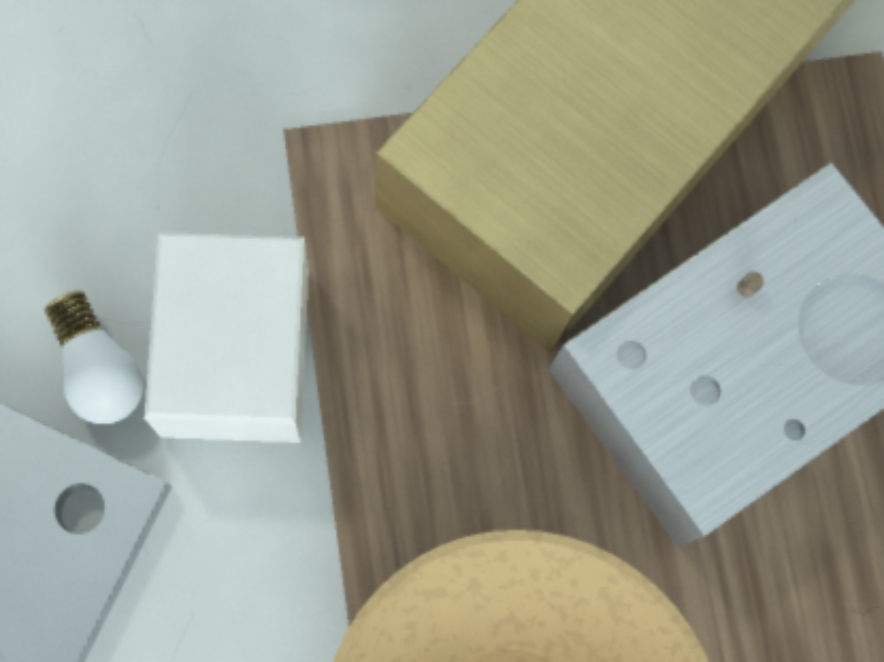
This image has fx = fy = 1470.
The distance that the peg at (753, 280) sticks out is 0.009 m.
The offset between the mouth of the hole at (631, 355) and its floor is 0.004 m.
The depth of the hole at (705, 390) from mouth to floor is 0.005 m.
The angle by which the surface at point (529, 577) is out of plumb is 46 degrees.
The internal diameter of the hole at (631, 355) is 0.010 m.
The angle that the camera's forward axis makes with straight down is 13 degrees.
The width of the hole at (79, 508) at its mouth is 0.018 m.
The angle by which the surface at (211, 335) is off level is 0 degrees.
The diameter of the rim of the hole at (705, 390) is 0.010 m.
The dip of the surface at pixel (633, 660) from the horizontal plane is 43 degrees.
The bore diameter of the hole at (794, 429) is 0.007 m.
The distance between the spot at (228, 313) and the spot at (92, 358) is 0.056 m.
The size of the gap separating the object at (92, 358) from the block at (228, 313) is 0.006 m.
